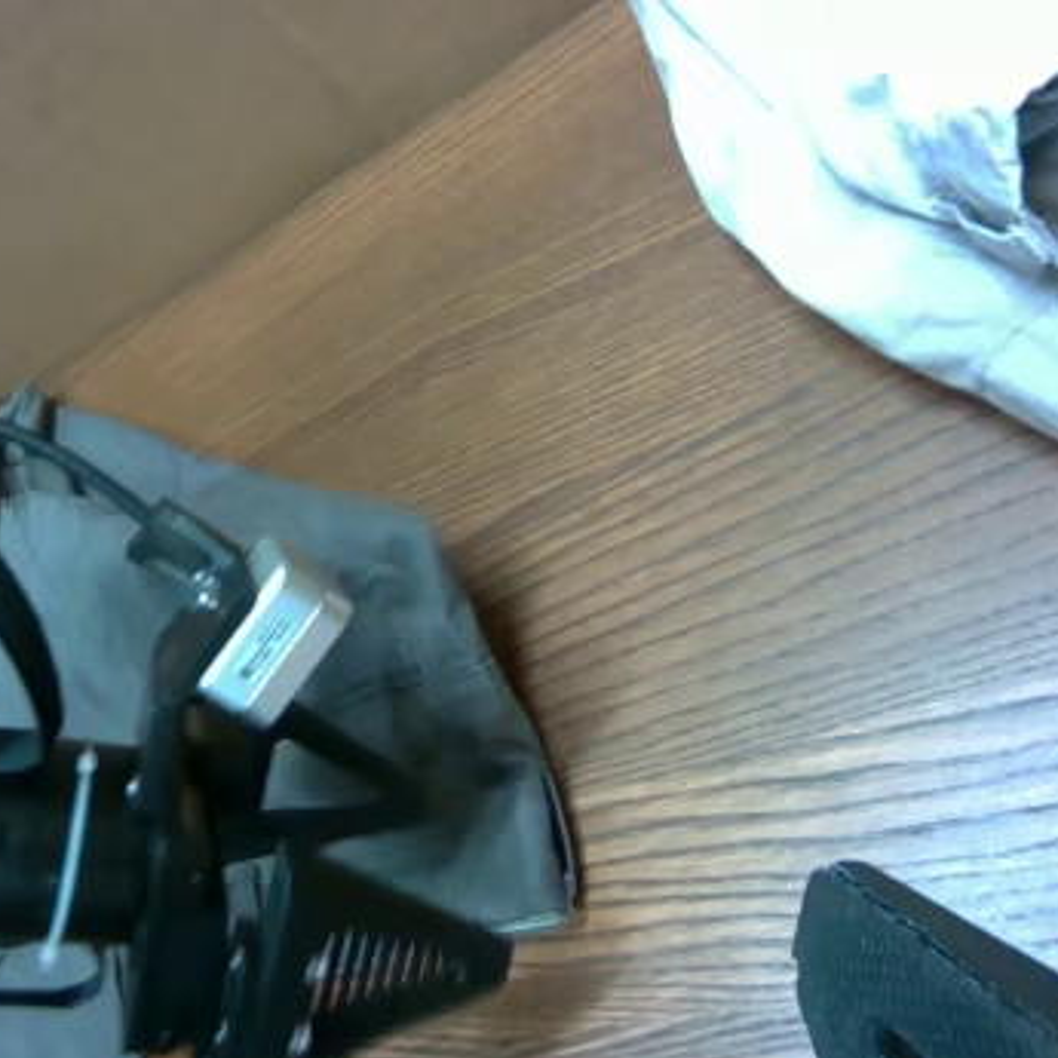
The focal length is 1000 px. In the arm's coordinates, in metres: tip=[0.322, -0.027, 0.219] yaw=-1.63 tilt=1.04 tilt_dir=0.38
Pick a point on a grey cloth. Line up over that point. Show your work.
Grey cloth: at (409, 688)
Spot straight below the gripper: (894, 1000)
Offset right in the image: about -0.133 m
Offset up in the image: about 0.102 m
Image right, in the arm's axes = (cos(yaw), sin(yaw)) = (cos(-1.63), sin(-1.63)) = (-0.059, -0.998)
Image up, in the arm's axes = (-sin(yaw), cos(yaw)) = (0.998, -0.059)
Move = offset right * image right + offset up * image up = -0.133 * (-0.059, -0.998) + 0.102 * (0.998, -0.059) = (0.110, 0.127) m
Goal = tip + move = (0.322, -0.027) + (0.110, 0.127) = (0.432, 0.100) m
Distance to move = sqrt(0.110^2 + 0.127^2) = 0.168 m
Lined up to begin with (within 0.02 m)? 0.168 >= 0.02, so no
